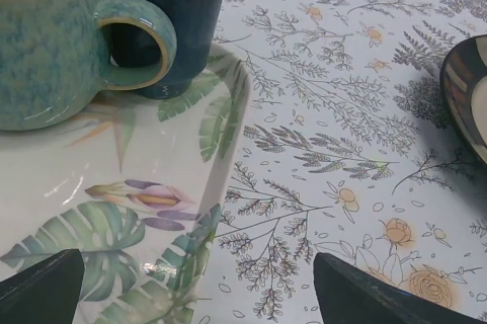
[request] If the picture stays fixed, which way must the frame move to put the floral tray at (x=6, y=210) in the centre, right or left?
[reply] Left.
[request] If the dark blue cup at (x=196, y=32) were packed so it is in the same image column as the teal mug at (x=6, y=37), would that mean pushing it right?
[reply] No.
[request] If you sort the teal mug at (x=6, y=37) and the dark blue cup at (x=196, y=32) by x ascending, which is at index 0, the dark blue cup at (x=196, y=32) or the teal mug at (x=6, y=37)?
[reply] The teal mug.
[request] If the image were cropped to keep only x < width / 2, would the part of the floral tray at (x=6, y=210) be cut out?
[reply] No.
